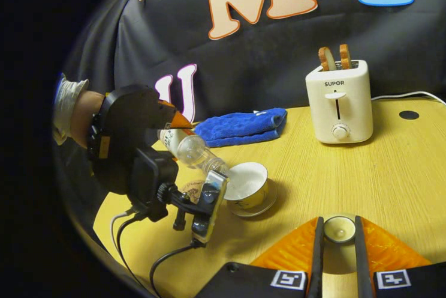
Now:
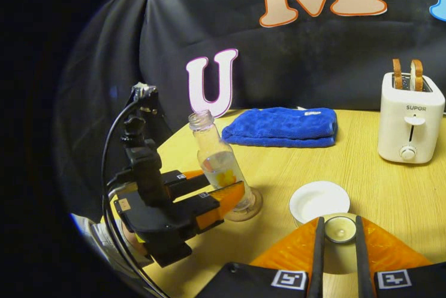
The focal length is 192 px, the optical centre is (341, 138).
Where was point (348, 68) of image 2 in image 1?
[291, 67]
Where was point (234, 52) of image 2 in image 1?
[193, 67]
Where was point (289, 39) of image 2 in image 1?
[236, 48]
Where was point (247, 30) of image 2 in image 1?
[201, 45]
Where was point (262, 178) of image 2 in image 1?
hidden
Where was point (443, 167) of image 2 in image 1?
[387, 145]
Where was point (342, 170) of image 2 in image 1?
[281, 158]
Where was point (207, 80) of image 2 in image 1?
[173, 96]
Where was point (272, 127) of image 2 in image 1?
[225, 128]
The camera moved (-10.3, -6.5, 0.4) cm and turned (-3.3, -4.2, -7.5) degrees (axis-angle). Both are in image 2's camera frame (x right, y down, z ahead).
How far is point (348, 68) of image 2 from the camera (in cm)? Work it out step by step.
In image 1: (291, 67)
Lens distortion: too large to triangulate
Depth by eye: about 54.7 cm
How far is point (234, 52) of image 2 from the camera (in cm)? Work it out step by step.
In image 1: (193, 67)
Lens distortion: too large to triangulate
Depth by eye: about 53.4 cm
